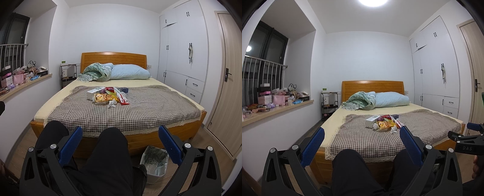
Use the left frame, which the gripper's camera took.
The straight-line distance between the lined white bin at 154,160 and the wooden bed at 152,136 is 9.9 inches.
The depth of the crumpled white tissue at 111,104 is 27.3 inches.
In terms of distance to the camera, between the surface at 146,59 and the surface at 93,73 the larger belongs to the surface at 146,59.
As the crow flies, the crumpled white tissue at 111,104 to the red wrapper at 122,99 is 4.4 inches.
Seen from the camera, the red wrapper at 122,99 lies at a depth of 29.8 inches.
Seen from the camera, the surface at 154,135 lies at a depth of 24.6 inches.
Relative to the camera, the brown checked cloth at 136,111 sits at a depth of 25.6 inches.
